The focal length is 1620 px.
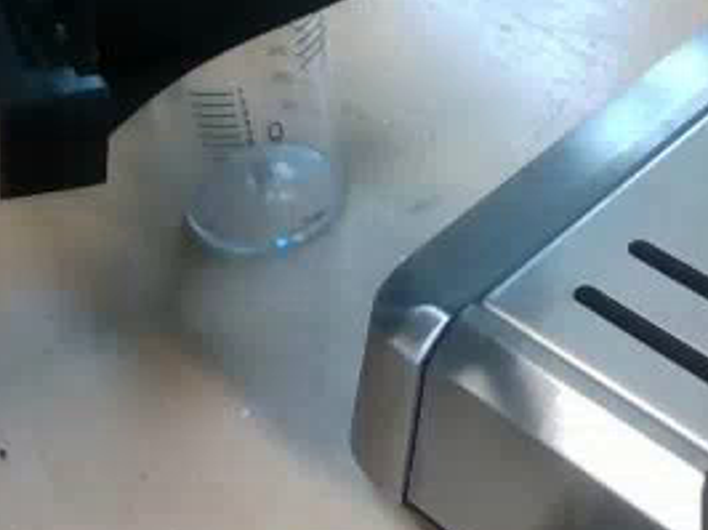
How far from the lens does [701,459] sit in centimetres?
27.3

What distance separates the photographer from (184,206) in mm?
400

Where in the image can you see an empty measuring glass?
(259, 134)

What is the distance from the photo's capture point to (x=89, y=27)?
291 millimetres

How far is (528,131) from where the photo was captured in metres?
0.419

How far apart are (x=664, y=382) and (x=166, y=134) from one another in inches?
5.72

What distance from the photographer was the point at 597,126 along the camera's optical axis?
33.9cm

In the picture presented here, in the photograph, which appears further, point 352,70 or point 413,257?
point 352,70

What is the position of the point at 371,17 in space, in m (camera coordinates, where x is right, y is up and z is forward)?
(0.005, 0.070, 0.461)

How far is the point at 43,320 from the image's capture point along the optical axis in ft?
1.283

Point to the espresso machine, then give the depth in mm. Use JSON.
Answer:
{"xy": [666, 334], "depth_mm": 293}

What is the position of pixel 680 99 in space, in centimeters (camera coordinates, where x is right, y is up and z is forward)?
(6.7, 3.4, 34.0)

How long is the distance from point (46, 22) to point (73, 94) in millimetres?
28

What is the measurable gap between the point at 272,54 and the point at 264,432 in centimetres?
8.4

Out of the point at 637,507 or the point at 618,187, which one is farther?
the point at 618,187

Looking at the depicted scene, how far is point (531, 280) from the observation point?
11.99 inches

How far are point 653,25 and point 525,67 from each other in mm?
38

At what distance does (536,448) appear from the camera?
0.944ft

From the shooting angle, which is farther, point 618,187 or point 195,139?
point 195,139
